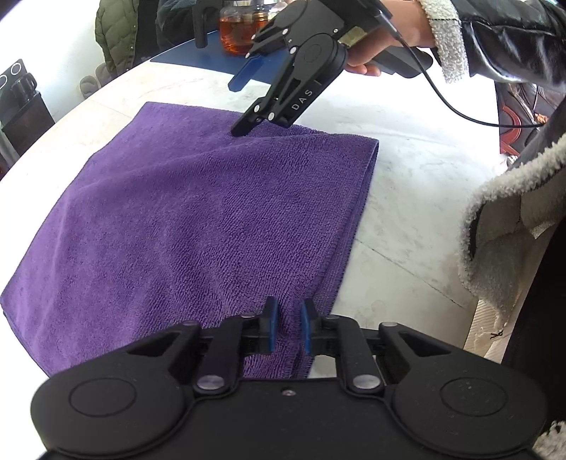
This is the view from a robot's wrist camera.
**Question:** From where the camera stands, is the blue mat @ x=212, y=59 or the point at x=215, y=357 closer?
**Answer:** the point at x=215, y=357

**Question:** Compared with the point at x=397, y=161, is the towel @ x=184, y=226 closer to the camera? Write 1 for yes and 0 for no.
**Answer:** 1

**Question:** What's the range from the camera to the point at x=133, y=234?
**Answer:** about 19.0 cm

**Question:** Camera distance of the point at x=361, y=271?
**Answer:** about 17.9 cm

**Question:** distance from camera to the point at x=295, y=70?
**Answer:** about 17.7 cm

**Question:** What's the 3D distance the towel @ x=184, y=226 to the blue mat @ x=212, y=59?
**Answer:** about 37.5 cm

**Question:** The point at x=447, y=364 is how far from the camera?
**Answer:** about 6.0 cm

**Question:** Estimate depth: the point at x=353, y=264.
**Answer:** about 18.2 cm

